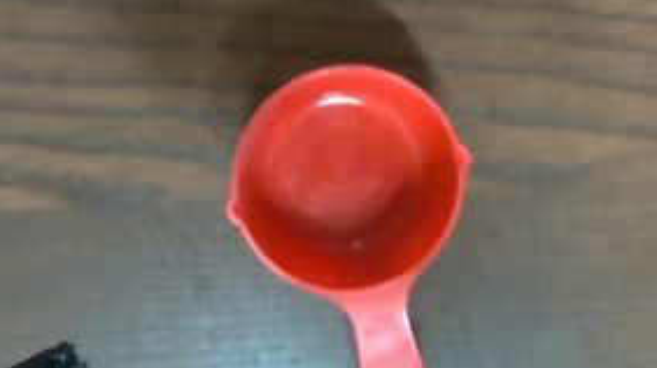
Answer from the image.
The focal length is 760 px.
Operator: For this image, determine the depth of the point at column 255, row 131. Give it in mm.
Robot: Approx. 211 mm
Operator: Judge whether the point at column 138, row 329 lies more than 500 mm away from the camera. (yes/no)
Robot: No
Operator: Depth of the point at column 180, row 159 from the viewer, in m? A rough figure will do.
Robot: Approx. 0.24 m
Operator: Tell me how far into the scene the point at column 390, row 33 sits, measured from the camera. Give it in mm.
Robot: Approx. 240 mm
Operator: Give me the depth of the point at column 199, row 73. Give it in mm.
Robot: Approx. 240 mm
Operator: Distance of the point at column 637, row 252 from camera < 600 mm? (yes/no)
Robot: Yes
